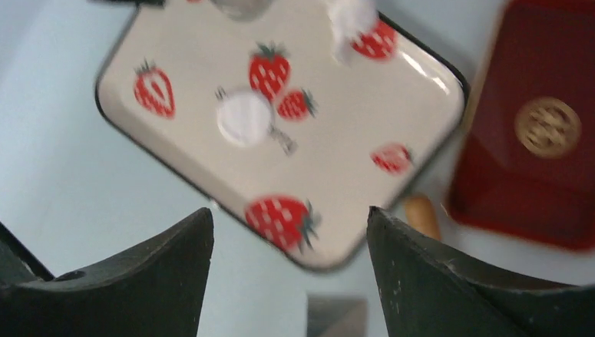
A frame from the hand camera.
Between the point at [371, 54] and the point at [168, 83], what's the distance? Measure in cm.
Roughly 22.8 cm
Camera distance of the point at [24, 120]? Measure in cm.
Roughly 40.4 cm
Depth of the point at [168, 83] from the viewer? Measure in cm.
Roughly 37.7 cm
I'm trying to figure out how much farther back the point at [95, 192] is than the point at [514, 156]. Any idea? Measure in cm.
Roughly 5.8 cm
